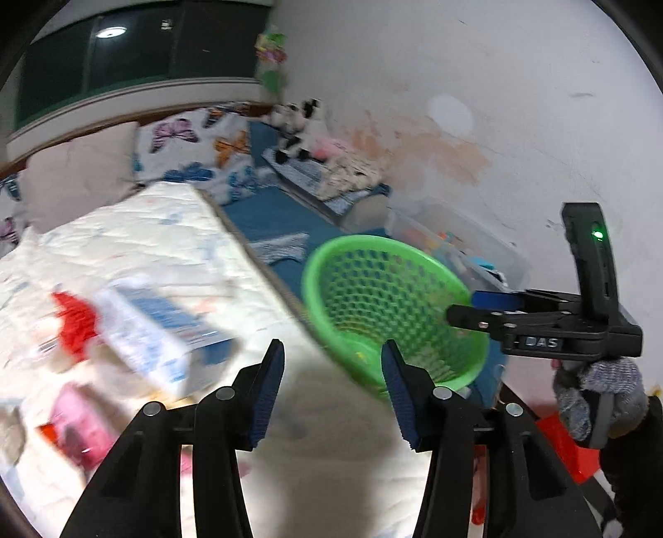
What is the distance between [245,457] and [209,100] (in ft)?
6.728

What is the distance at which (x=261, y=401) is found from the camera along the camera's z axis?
7.8 centimetres

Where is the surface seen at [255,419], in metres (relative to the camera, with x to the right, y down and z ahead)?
(-0.024, 0.044, 0.070)

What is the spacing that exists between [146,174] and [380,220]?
102.1cm

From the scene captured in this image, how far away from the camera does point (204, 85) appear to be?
4.071ft

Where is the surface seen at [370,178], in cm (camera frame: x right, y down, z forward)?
(15.9, -40.9, 95.2)

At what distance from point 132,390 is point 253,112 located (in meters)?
1.396

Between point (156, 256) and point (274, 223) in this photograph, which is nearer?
point (156, 256)

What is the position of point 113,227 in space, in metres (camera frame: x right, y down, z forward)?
(-0.374, -0.094, 0.314)

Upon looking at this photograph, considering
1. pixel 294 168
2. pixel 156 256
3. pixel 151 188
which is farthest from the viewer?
pixel 294 168

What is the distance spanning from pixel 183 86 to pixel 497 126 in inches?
73.49

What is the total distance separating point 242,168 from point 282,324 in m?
1.066

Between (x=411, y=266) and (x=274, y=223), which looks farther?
(x=274, y=223)

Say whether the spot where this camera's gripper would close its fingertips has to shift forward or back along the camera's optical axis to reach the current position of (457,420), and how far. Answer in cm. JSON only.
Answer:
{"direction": "back", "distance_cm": 6.9}

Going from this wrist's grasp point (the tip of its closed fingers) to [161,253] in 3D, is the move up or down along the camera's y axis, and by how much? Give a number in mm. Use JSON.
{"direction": "up", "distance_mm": 74}

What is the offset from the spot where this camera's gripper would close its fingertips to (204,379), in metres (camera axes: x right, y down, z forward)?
(-0.091, 0.036, 0.028)

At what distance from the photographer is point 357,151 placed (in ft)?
3.593

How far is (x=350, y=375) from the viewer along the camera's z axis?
0.226 m

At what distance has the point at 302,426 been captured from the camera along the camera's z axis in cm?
17.9

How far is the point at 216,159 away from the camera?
946mm

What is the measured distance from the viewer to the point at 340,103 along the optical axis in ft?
3.474

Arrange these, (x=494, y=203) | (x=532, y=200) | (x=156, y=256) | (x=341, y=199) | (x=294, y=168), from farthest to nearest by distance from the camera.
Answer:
(x=294, y=168)
(x=341, y=199)
(x=494, y=203)
(x=532, y=200)
(x=156, y=256)

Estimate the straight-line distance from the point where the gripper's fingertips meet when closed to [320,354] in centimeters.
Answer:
11.1

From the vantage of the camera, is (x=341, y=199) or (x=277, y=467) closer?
(x=277, y=467)

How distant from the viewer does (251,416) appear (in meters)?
0.069

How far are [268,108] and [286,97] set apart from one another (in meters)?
0.278

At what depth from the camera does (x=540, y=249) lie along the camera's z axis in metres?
0.637
